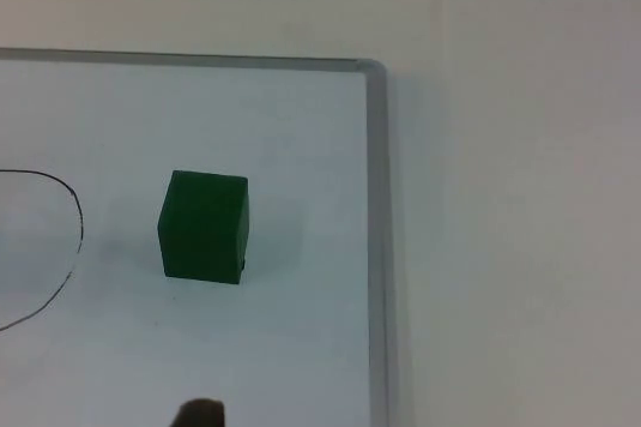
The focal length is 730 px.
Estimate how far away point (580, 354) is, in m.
0.434
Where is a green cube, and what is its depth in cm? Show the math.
Pixel: (203, 226)
Edges: (197, 279), (209, 173)
Apparent size = √((209 − 197)² + (279 − 173)²) = 107 px
Physical size ≈ 6.8 cm
Depth = focal length × physical size / apparent size = 730 × 6.8 / 107 = 46.4 cm
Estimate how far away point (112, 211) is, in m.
0.517
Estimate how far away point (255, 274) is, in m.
0.476
